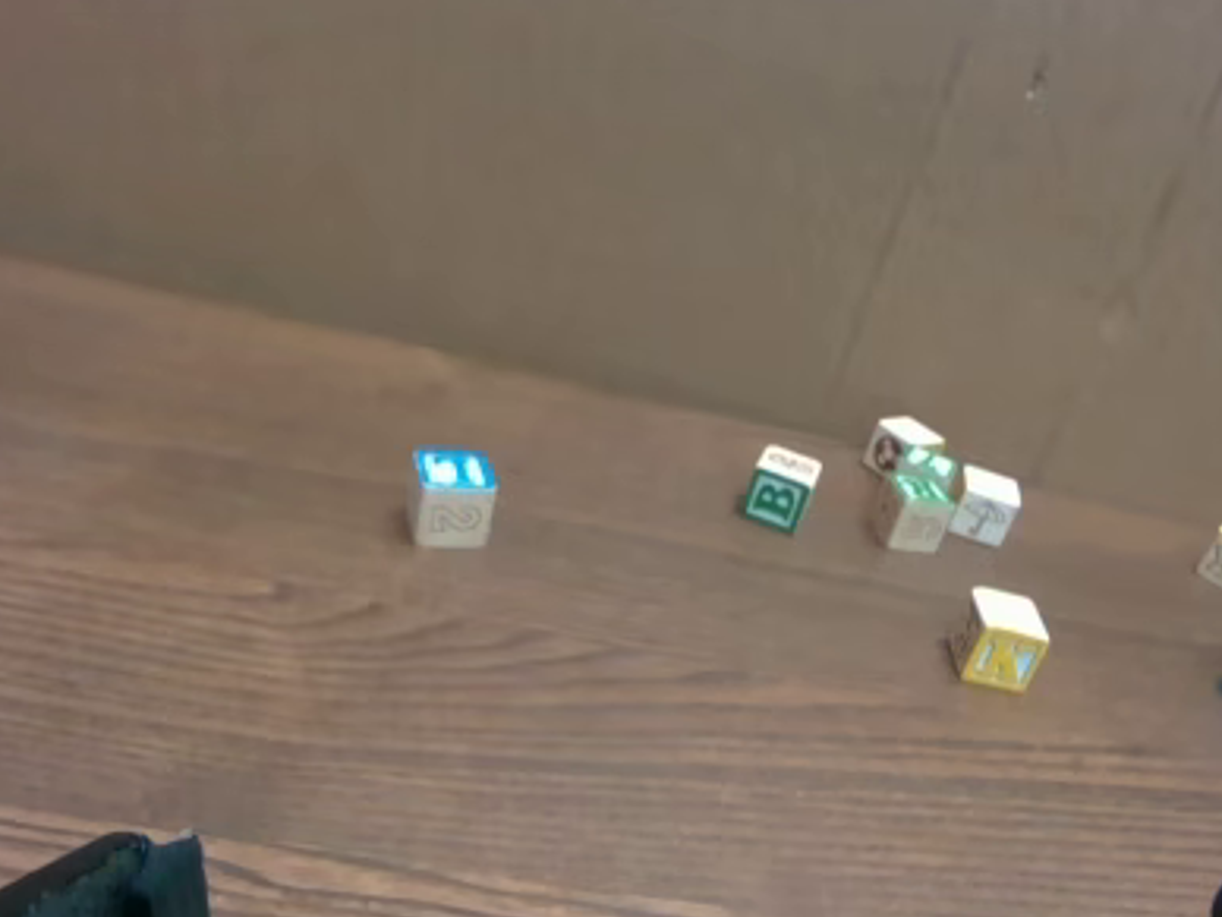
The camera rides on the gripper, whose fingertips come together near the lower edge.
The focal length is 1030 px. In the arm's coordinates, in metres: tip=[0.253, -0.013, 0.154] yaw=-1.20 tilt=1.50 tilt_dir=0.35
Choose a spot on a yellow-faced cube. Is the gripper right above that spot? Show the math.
Yellow-faced cube: at (1003, 641)
Where the gripper would land: below the picture
Gap right in the picture: about 0.183 m
Gap up in the picture: about 0.289 m
Picture right, in the arm's axes = (cos(yaw), sin(yaw)) = (cos(-1.20), sin(-1.20)) = (0.362, -0.932)
Picture up, in the arm's axes = (-sin(yaw), cos(yaw)) = (0.932, 0.362)
Move = gap right * picture right + gap up * picture up = 0.183 * (0.362, -0.932) + 0.289 * (0.932, 0.362) = (0.336, -0.066) m
Goal = tip + move = (0.253, -0.013) + (0.336, -0.066) = (0.589, -0.079) m
Distance to move = sqrt(0.336^2 + (-0.066)^2) = 0.342 m
Lined up (within 0.02 m)? 0.342 >= 0.02, so no
